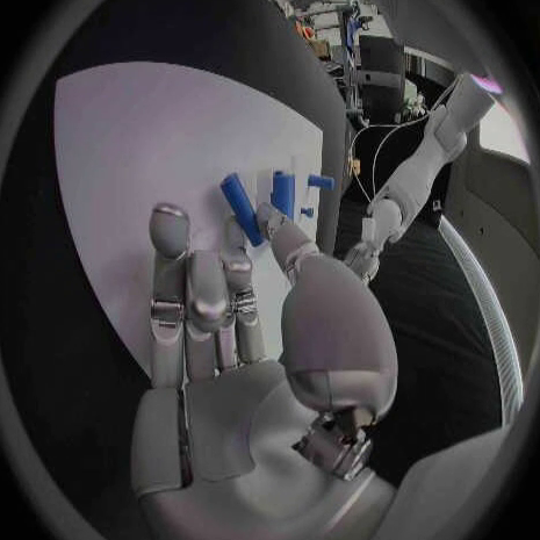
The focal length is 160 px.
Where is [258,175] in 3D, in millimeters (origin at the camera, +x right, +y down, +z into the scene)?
(-11, -73, 142)

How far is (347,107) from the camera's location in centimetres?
77.0

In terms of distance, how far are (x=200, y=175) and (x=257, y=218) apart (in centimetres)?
5.1

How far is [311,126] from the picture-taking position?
8.77 inches

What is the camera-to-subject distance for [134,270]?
0.069 metres

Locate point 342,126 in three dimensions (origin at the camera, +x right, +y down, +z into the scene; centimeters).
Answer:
(25.4, -40.1, 42.5)

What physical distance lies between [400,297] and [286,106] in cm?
147.8

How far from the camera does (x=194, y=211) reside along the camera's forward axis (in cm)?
9.6

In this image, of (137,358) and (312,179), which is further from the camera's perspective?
(312,179)

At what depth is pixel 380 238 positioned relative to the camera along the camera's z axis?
0.358 meters

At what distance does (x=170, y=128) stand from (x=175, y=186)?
3.0 centimetres

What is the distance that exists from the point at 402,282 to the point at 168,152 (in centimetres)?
172.4

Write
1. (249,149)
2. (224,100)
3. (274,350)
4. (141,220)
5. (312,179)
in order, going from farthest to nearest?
(274,350), (312,179), (249,149), (224,100), (141,220)

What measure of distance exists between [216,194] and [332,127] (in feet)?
1.331

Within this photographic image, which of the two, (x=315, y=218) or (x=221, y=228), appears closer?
(x=221, y=228)

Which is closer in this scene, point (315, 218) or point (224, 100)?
point (224, 100)

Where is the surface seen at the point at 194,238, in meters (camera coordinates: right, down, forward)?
(-0.053, -0.018, 0.101)

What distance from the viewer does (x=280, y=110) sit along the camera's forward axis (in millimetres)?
145

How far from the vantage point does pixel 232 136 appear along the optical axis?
10.5 centimetres

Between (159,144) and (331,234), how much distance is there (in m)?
0.608

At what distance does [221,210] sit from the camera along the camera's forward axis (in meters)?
0.116

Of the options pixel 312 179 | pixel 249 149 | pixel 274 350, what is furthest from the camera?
pixel 274 350

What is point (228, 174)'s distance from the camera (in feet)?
0.368
